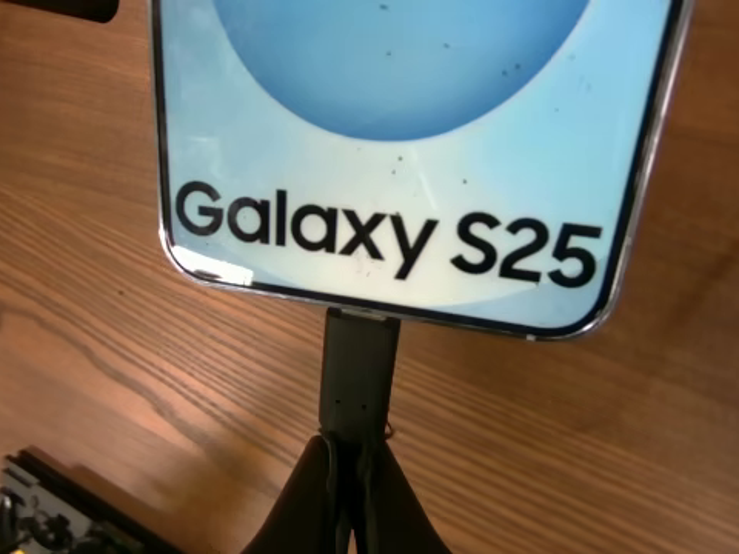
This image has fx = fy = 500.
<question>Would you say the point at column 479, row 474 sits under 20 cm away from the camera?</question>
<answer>no</answer>
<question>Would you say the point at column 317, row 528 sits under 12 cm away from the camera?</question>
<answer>yes</answer>
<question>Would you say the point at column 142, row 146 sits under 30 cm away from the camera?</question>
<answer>no</answer>
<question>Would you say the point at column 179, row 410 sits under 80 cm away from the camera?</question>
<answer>yes</answer>
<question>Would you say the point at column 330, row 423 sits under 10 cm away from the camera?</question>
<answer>yes</answer>
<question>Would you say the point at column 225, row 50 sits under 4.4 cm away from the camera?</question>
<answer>no</answer>
